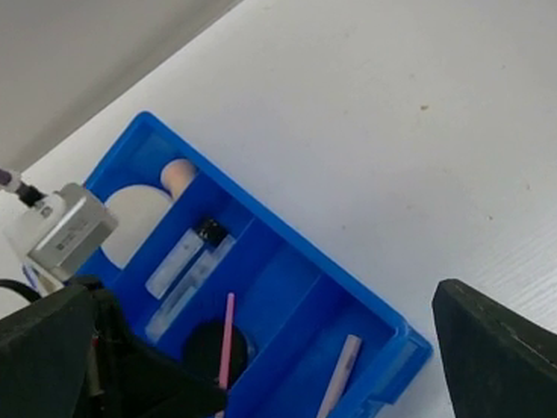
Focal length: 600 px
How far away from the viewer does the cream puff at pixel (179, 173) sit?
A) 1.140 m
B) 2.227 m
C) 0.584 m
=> C
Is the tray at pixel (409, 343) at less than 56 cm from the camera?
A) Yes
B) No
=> A
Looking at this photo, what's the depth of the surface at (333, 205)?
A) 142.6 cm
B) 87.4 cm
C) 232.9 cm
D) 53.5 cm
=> D
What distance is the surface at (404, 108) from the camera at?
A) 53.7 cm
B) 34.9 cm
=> A
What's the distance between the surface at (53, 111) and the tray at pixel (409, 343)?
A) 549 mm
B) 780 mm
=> A
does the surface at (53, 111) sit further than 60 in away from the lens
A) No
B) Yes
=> A
